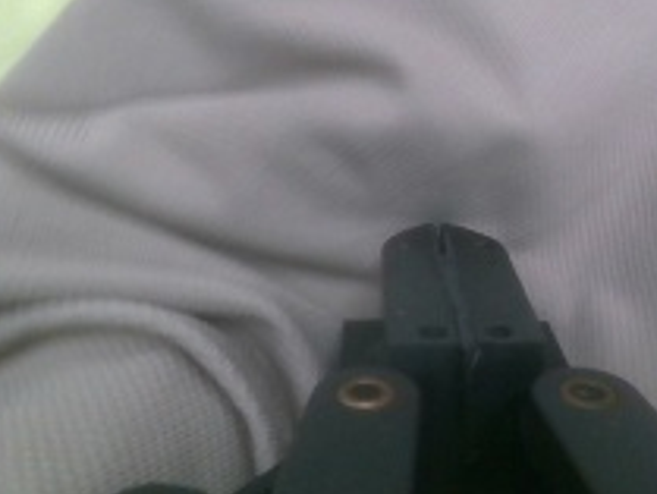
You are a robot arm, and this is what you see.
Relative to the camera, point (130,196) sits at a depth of 9.8cm.
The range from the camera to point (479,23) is 10.1cm.
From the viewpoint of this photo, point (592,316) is 10.3cm away.
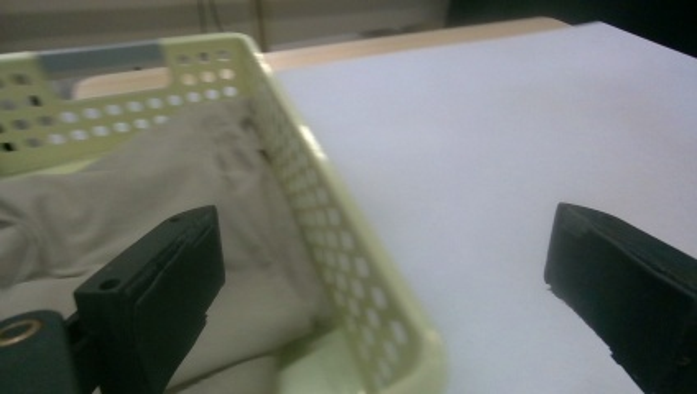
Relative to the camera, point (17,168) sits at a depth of 27.0cm.
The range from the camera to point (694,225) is 27.1cm.
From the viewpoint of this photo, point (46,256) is 19.7cm away.
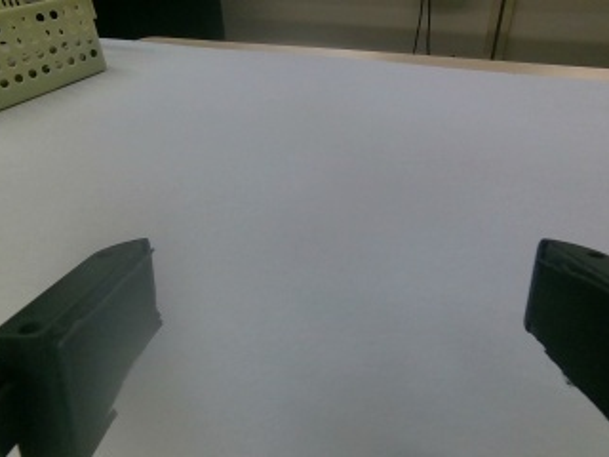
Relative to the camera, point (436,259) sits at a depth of 19.3cm.
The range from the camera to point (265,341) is 16.4cm.
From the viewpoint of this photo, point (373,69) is 40.4cm away.
